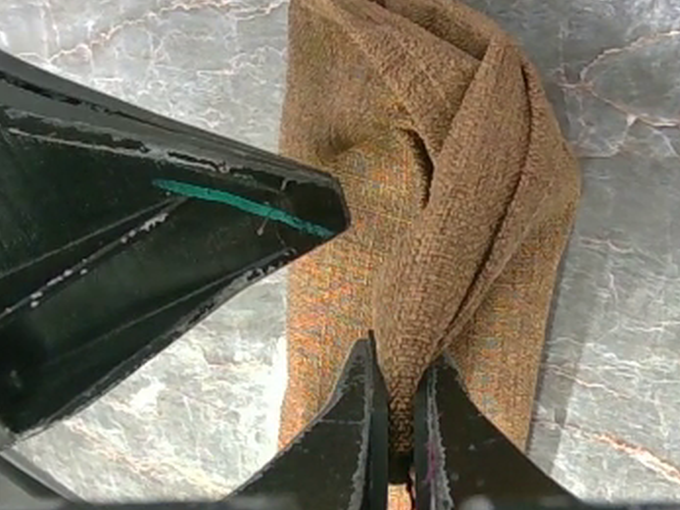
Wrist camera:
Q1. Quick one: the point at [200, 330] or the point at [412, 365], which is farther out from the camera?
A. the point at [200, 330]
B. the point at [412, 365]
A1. A.

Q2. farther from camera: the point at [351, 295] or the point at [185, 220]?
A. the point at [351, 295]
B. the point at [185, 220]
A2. A.

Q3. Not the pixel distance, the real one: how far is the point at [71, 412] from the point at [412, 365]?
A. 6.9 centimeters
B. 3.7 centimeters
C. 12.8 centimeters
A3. A.

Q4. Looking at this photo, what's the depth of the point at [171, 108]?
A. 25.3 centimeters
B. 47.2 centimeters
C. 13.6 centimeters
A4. A.

